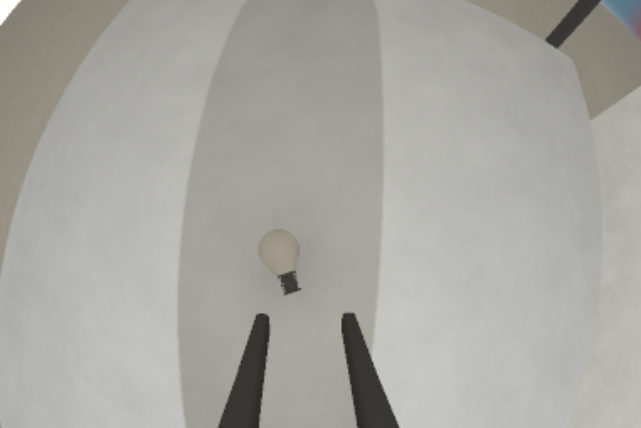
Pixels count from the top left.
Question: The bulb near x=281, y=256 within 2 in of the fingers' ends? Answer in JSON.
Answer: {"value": false}

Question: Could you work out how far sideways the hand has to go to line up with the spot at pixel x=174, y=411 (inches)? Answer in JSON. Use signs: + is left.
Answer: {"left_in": 4.4}

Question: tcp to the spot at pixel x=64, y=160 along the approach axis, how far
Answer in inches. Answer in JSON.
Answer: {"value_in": 6.1}

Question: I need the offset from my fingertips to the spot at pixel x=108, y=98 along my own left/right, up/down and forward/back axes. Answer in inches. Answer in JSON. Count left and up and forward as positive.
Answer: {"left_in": 8.5, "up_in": 4.7, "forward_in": 7.6}

